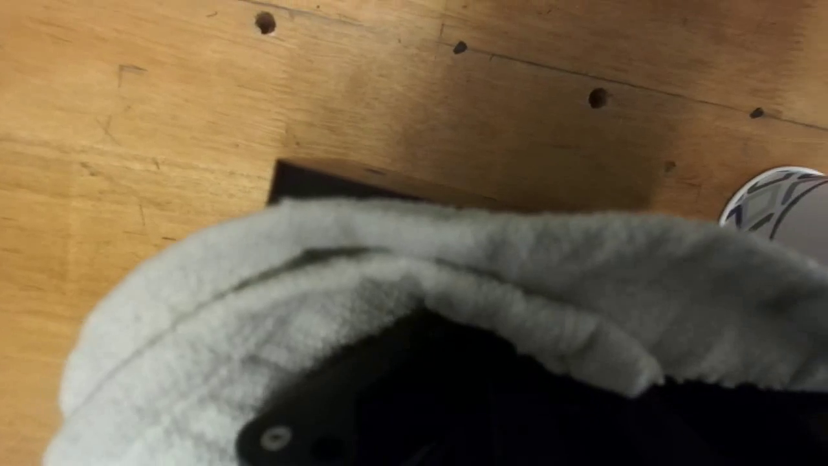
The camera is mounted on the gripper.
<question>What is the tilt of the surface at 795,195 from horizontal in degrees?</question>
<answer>83</answer>
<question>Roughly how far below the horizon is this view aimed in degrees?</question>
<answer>81</answer>
